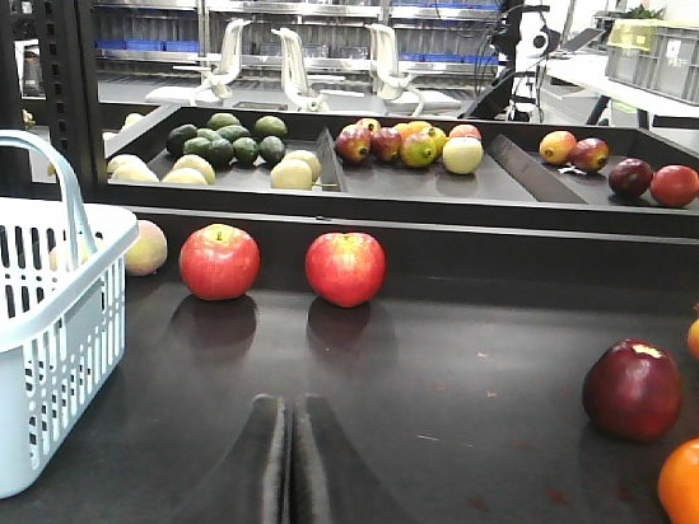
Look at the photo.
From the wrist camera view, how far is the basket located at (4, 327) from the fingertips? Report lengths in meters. I'd put it at 0.318 m.
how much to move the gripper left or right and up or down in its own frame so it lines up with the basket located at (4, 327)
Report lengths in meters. You'd move 0.170 m to the left and 0.091 m down.
